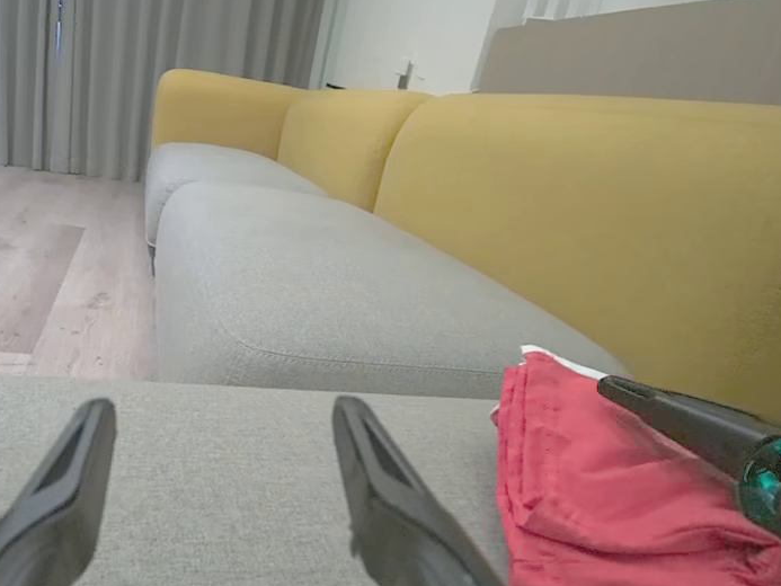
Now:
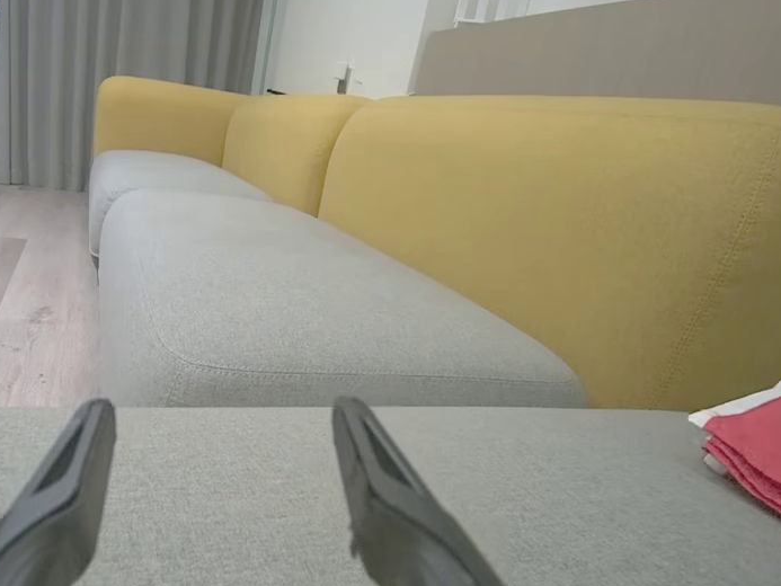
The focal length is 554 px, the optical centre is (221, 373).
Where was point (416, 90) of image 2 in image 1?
[480, 87]
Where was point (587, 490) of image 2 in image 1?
hidden
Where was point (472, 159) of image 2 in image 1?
[537, 159]
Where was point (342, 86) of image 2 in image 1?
[403, 81]
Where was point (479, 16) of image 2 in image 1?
[549, 13]
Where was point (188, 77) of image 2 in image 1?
[247, 70]
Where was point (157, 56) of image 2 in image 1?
[217, 50]
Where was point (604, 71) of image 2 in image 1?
[679, 72]
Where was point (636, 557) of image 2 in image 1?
hidden
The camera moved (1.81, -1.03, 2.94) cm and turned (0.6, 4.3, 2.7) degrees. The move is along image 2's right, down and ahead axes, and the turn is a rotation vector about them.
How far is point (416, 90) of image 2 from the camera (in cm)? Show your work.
In image 1: (480, 87)
Lens distortion: small
Without the rotation = (480, 87) rotated by (-0.6, -4.3, -2.7) degrees = (417, 92)
Shift in y = 92 - 90 = 2 px, too small to triangulate
Depth by eye ≈ 171.8 cm
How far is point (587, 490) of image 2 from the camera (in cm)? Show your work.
In image 1: hidden, so can't triangulate
Depth by eye ≈ 33.3 cm
